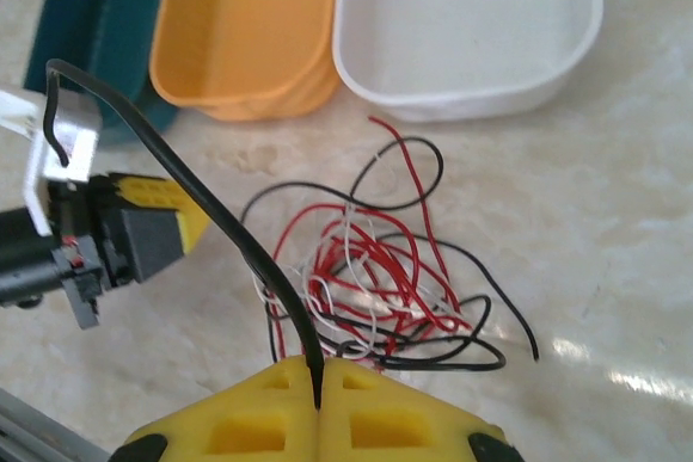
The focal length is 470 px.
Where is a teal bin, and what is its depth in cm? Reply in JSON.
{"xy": [102, 1], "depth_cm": 53.3}
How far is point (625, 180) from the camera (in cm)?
29.4
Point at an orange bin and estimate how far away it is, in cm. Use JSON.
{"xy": [243, 37], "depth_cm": 44.5}
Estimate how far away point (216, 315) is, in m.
0.389
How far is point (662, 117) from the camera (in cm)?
29.4
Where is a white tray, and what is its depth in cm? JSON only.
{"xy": [468, 17], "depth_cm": 35.8}
